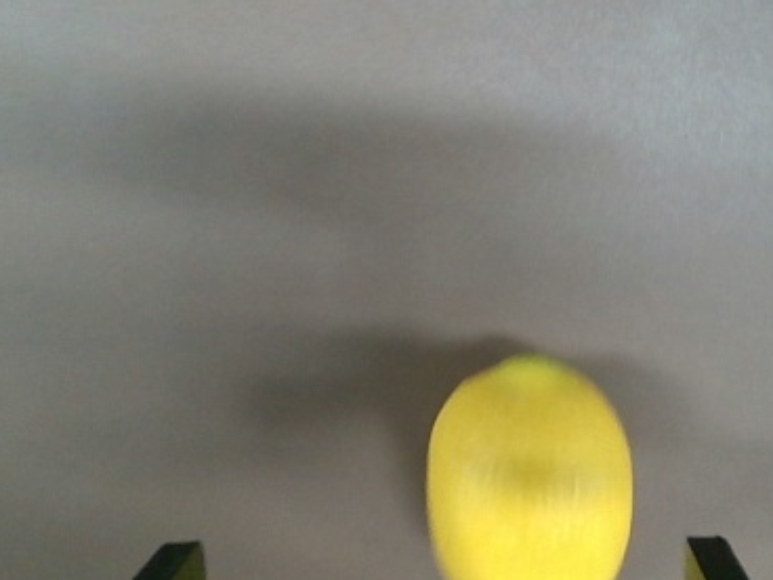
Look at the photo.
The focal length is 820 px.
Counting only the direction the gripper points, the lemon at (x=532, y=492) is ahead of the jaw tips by three centimetres.
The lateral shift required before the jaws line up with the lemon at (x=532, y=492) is two centimetres to the right.
